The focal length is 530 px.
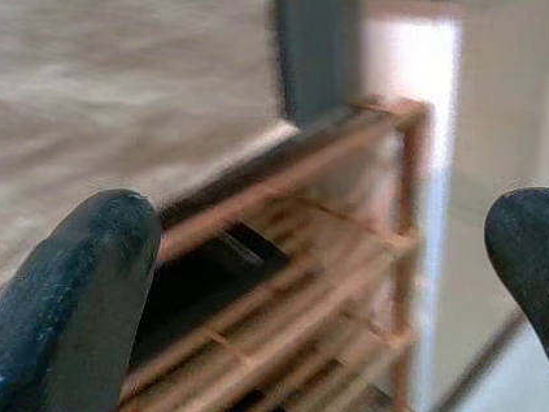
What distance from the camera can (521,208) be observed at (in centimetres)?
8.9

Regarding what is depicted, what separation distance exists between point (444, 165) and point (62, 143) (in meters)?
0.458

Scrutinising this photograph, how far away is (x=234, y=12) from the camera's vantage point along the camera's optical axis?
1.307 feet

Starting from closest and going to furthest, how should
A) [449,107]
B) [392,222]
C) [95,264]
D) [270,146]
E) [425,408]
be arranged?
[95,264] → [270,146] → [449,107] → [392,222] → [425,408]

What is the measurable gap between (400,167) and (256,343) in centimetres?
27.8

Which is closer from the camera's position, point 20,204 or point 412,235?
point 20,204

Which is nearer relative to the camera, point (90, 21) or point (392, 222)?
point (90, 21)

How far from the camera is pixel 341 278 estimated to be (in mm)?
653

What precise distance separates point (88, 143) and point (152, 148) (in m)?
0.048

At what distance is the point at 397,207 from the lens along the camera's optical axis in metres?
0.689

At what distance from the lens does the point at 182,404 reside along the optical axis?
0.497 meters

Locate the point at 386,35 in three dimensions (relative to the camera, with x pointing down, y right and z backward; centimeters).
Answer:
(-20.5, 13.5, -61.6)

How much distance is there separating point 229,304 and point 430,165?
299 millimetres

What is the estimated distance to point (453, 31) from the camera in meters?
0.556

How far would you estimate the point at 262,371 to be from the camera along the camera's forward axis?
547mm

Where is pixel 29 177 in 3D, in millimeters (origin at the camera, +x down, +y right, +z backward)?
(-18, -154, -330)

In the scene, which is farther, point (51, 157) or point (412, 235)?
point (412, 235)

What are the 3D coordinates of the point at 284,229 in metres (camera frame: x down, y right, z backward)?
(0.034, 0.015, -0.767)

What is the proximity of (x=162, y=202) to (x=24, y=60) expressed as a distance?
0.141 m

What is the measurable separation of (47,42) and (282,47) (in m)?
0.203

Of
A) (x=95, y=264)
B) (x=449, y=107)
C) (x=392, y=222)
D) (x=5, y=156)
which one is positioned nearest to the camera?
(x=95, y=264)

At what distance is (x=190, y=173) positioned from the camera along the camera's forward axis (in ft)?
1.349

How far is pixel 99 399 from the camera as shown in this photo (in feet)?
0.248
